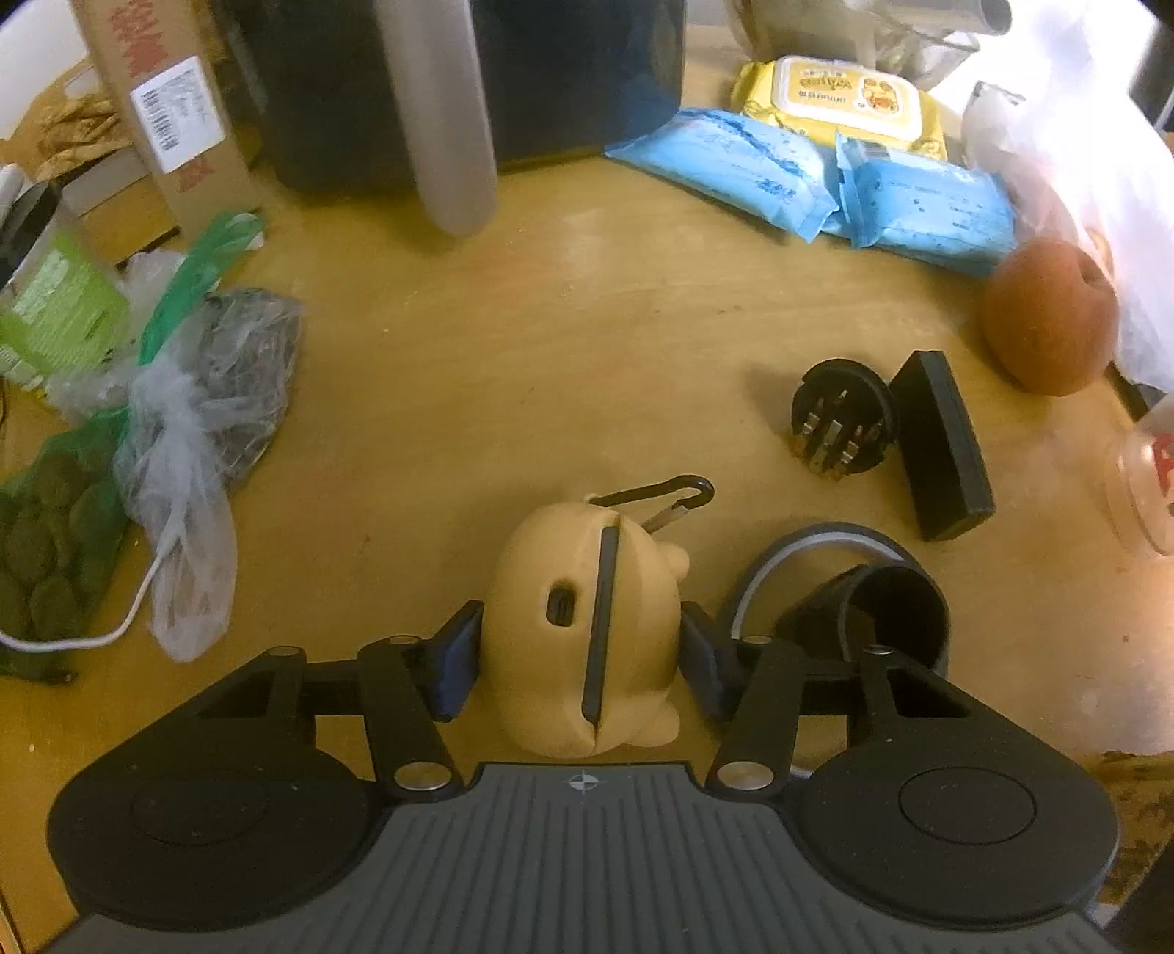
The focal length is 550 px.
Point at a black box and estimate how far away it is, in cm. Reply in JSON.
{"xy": [943, 455], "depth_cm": 16.3}
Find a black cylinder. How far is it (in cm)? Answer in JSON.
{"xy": [874, 617], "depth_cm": 15.9}
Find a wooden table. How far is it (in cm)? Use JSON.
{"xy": [514, 352], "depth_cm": 21.4}
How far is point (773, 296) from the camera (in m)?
0.223
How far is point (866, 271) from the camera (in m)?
0.230
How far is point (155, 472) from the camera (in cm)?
17.6
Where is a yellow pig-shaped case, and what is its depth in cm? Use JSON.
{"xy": [588, 624], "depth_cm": 11.6}
